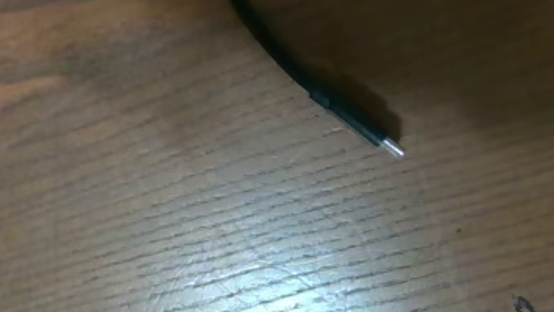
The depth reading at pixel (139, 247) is 16.8cm.
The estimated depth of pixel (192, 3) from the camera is 15.4cm.
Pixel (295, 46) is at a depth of 15.3cm.
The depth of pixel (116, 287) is 17.1cm.
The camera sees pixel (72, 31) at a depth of 15.8cm.
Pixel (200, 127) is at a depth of 16.0cm.
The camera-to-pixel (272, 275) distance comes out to 16.6cm.
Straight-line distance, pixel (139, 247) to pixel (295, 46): 8.3cm.
